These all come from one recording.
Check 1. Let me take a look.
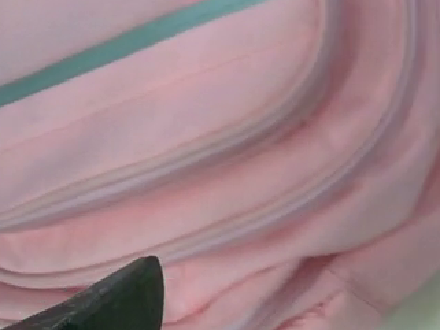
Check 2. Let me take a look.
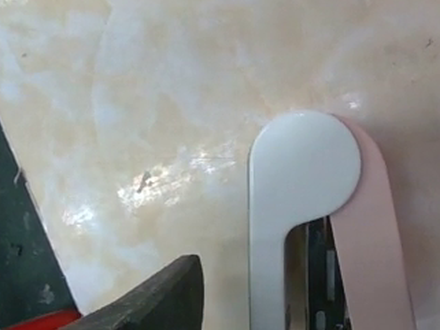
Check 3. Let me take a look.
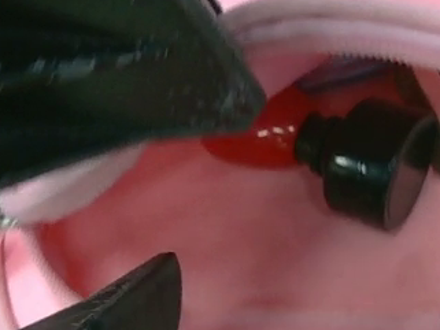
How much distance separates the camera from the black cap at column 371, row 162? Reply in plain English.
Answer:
It's roughly 0.182 metres from the lens.
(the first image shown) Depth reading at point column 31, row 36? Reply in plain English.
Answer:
Around 0.287 metres.
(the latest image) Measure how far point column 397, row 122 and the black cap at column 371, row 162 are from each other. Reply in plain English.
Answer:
My estimate is 0.017 metres.
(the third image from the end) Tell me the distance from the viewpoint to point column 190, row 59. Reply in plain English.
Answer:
Around 0.242 metres.
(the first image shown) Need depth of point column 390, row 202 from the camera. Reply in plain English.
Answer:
Its depth is about 0.242 metres.
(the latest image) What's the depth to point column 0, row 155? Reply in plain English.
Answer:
I'd estimate 0.104 metres.
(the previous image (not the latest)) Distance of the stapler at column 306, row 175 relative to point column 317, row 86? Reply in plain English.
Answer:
Straight line: 0.035 metres.
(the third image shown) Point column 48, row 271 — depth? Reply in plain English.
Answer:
Roughly 0.207 metres.
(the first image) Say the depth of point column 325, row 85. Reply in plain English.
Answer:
I'd estimate 0.227 metres.
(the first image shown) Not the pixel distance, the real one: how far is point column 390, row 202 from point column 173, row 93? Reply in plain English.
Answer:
That's roughly 0.099 metres.
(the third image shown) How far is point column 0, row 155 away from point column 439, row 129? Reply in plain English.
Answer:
Straight line: 0.138 metres.
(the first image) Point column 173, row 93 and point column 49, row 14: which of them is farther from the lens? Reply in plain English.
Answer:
That would be point column 49, row 14.
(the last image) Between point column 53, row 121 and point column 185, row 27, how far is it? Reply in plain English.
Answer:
Straight line: 0.028 metres.
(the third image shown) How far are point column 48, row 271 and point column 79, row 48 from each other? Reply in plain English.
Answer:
My estimate is 0.122 metres.
